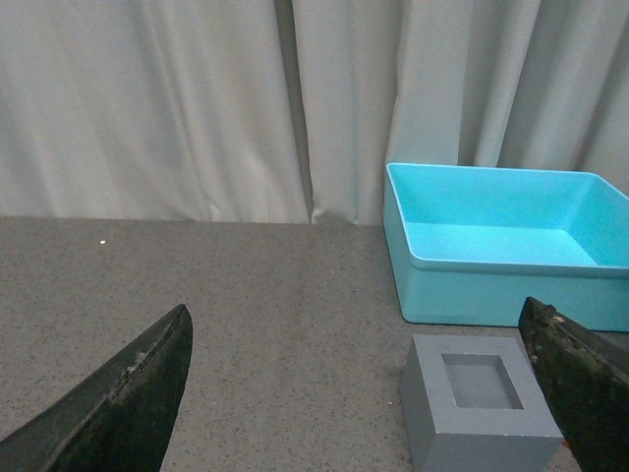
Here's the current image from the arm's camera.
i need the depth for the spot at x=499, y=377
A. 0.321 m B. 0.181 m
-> A. 0.321 m
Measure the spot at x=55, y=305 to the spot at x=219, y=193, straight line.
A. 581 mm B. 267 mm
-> B. 267 mm
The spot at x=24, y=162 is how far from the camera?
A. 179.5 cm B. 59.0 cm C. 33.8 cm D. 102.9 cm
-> B. 59.0 cm
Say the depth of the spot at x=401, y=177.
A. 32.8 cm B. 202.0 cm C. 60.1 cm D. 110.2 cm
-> C. 60.1 cm
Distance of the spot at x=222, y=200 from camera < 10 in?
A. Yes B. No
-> B. No
